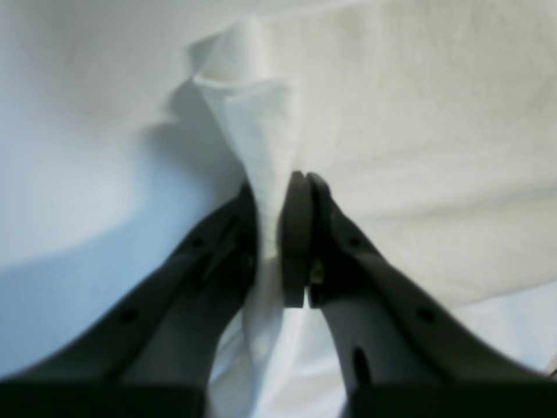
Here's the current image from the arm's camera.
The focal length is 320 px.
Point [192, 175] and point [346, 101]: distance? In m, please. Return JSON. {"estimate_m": 0.062}
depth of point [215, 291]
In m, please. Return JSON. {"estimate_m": 0.087}
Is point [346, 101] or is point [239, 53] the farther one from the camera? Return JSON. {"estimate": "point [346, 101]"}
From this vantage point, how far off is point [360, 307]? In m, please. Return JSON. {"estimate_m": 0.078}
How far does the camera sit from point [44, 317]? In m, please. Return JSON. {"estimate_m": 0.116}
